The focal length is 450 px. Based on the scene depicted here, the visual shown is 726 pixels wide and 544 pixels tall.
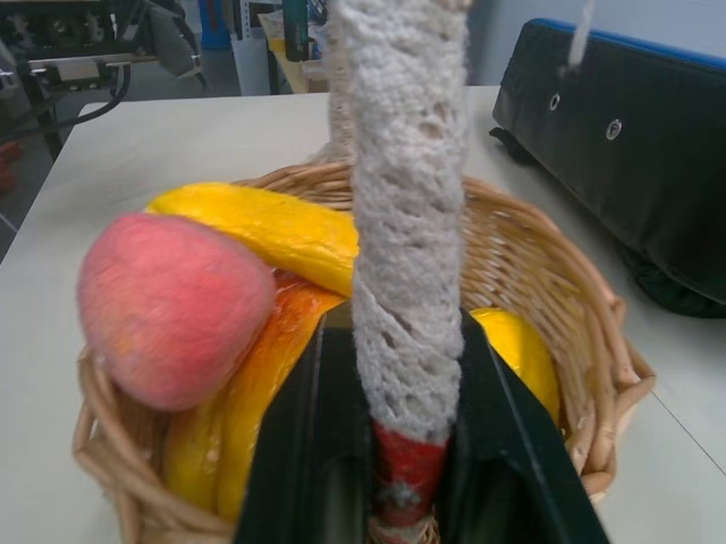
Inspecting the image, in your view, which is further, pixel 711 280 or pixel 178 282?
pixel 711 280

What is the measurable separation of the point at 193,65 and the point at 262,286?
13.8cm

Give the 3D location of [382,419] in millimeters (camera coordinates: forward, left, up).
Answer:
(59, -3, -20)

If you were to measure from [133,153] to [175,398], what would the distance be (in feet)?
1.31

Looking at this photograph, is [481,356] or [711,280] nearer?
[481,356]

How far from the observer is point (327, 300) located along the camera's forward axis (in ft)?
0.56

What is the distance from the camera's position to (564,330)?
0.19 meters

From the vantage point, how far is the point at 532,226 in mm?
212

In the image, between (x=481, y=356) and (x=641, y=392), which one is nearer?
(x=481, y=356)

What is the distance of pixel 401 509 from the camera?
64 millimetres

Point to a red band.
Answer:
(405,448)

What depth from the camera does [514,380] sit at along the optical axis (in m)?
0.07

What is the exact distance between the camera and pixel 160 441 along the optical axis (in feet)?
0.50

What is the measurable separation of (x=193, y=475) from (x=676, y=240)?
29.3 cm

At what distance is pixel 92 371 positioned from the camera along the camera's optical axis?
0.445 feet

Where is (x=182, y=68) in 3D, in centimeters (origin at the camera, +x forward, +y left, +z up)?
(22.2, 8.8, 10.2)

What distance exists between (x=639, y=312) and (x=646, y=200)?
0.08 m

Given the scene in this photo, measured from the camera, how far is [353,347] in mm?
70
